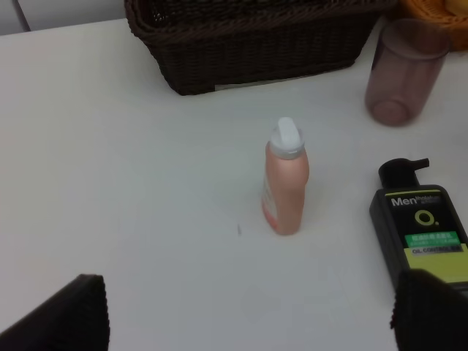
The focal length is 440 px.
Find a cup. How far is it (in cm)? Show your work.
Position in the image: (403, 74)
Opposite edges: (379, 123), (423, 21)
Apparent size = √((423 - 379)² + (123 - 21)²) = 111 px
True size ≈ 11.1 cm
Depth = focal length × true size / apparent size = 440 × 11.1 / 111 = 44.0 cm
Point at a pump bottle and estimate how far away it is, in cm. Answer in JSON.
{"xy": [420, 235], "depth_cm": 37.1}
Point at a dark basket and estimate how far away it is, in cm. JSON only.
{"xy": [256, 36], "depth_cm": 47.4}
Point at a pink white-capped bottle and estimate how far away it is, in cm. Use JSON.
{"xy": [286, 183], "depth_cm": 35.6}
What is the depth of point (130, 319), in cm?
37.6
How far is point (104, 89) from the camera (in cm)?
54.7
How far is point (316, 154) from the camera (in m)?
0.478
